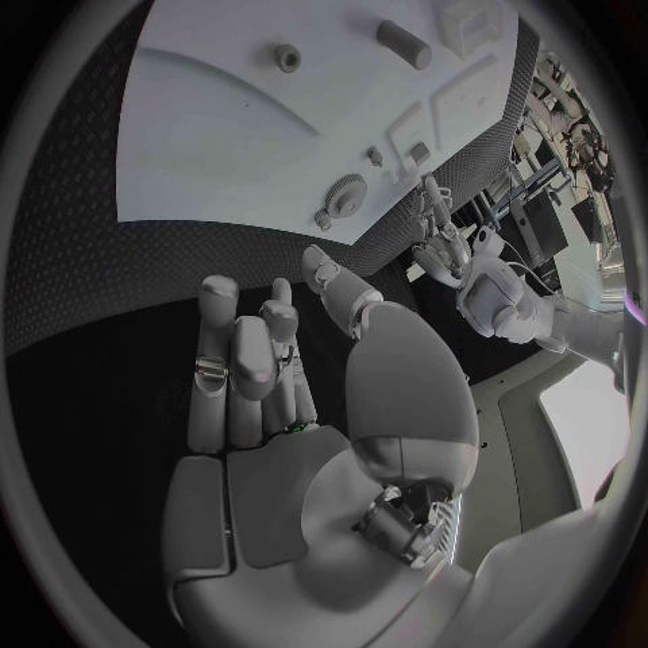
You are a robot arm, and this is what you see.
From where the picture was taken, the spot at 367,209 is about 11.3 in away.
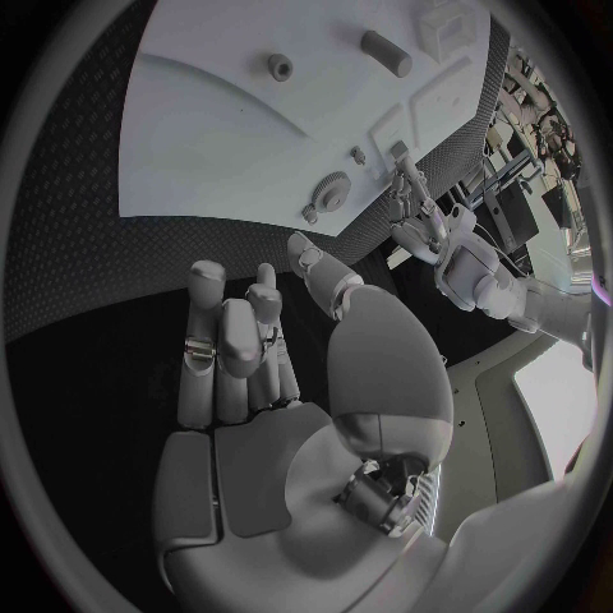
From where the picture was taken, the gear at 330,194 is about 8.3 in away.
